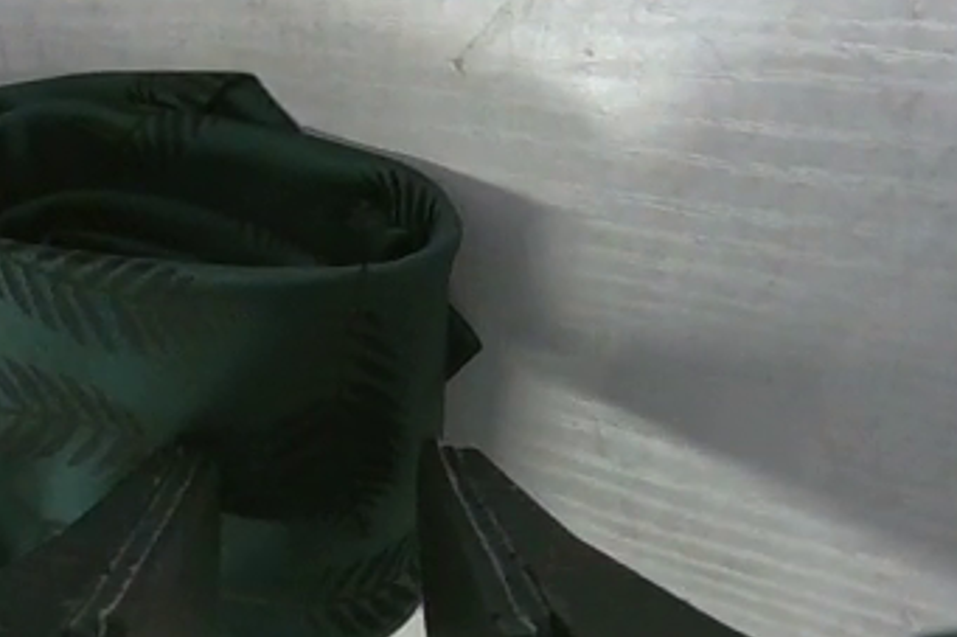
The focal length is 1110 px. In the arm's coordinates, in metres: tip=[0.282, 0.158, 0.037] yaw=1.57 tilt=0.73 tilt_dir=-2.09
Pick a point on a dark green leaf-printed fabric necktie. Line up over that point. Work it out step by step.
Dark green leaf-printed fabric necktie: pixel (116, 262)
Where the gripper would land: (298, 452)
Error right in the image ≈ -0.018 m
Error up in the image ≈ 0.028 m
Image right, in the arm's axes = (cos(yaw), sin(yaw)) = (cos(1.57), sin(1.57)) = (0.001, 1.000)
Image up, in the arm's axes = (-sin(yaw), cos(yaw)) = (-1.000, 0.001)
Move = error right × image right + error up × image up = -0.018 × (0.001, 1.000) + 0.028 × (-1.000, 0.001) = (-0.028, -0.018) m
Target = tip + move = (0.282, 0.158) + (-0.028, -0.018) = (0.254, 0.140) m
Length of the move = √((-0.028)² + (-0.018)²) = 0.033 m
Already lined up (within 0.02 m)? 0.033 ≥ 0.02, so no
